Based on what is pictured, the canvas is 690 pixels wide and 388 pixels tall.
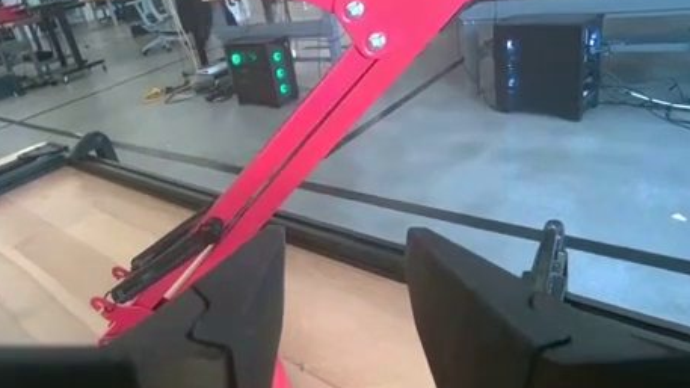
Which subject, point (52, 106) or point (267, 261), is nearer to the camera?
point (267, 261)

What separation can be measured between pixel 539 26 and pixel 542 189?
110.1 cm

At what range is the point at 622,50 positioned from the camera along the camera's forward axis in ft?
10.072

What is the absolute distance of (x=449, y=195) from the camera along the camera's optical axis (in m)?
2.334

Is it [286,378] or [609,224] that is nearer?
[286,378]

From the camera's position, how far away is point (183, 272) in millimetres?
250

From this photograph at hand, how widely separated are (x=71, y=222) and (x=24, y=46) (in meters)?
5.052

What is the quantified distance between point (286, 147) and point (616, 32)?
3504mm

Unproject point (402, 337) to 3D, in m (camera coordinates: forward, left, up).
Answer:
(0.330, -0.037, -0.094)

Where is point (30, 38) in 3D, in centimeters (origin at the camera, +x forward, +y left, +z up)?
(446.3, 306.3, 151.5)

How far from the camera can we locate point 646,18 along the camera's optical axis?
9.987 feet

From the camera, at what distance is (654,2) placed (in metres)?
2.879

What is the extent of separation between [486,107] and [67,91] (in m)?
3.975

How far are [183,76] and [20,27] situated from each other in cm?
168.8

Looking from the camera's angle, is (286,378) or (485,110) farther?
(485,110)

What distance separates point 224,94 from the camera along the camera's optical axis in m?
4.115

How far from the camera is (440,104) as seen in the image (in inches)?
133.41

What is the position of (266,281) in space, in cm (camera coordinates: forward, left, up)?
(7.9, 1.3, -1.4)

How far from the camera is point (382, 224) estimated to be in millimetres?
2194

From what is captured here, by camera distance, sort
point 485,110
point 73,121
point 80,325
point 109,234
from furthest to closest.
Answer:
point 73,121 → point 485,110 → point 109,234 → point 80,325

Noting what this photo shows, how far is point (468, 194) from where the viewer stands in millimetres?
2322

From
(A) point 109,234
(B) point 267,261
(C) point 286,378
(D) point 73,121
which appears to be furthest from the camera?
(D) point 73,121

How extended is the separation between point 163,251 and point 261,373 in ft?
0.628
